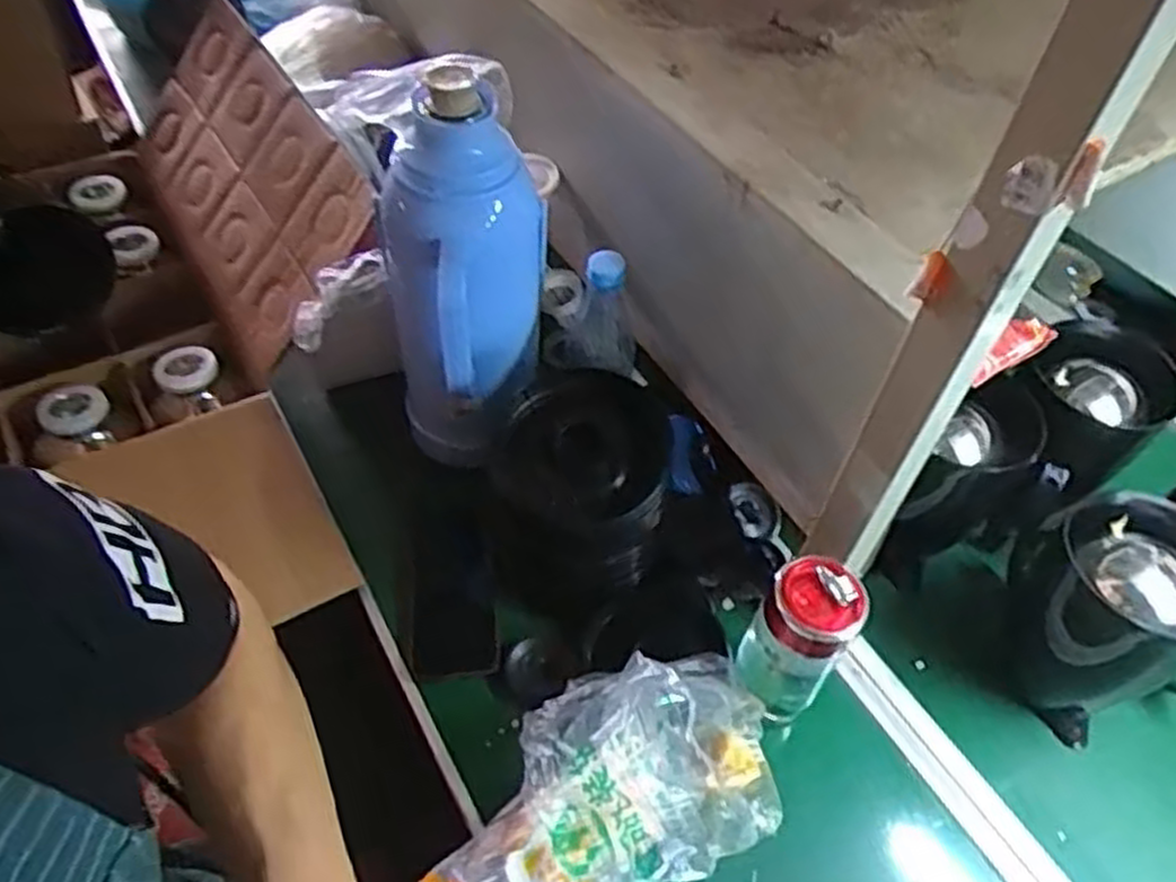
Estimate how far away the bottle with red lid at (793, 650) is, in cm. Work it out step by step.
Edge pixels: (842, 563), (752, 695)
True span ≈ 12.0 cm
Apparent span = √((842 - 752)² + (695 - 563)²) = 160 px
Focal length ≈ 860 px
Depth = focal length × true span / apparent span = 860 × 12.0 / 160 = 64.5 cm
